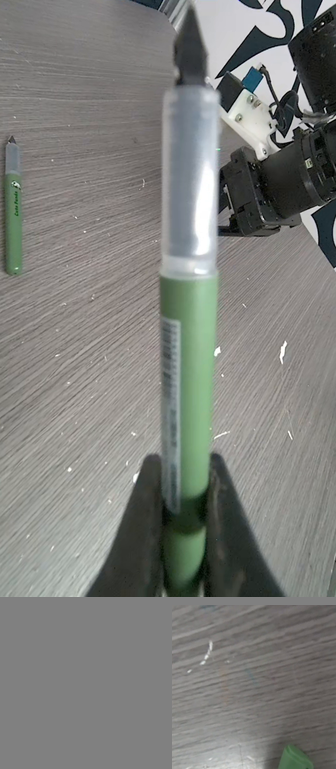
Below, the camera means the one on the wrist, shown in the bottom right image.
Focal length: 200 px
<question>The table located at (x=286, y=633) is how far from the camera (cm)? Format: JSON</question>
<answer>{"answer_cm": 8.8}</answer>
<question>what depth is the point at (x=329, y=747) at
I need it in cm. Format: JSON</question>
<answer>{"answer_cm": 9.3}</answer>
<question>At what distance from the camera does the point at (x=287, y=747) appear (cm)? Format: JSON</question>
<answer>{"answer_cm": 9.6}</answer>
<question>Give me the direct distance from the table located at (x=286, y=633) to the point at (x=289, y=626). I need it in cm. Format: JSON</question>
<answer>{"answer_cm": 0.3}</answer>
